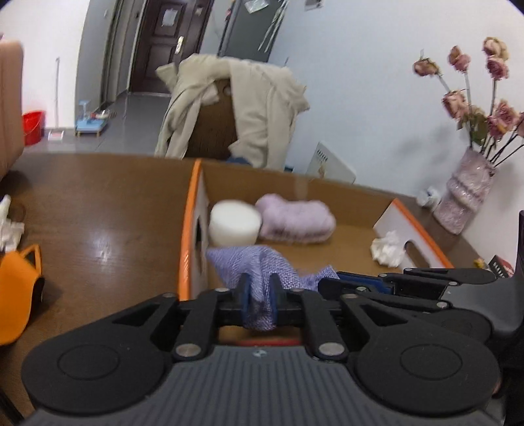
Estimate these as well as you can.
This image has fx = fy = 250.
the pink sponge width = 5cm
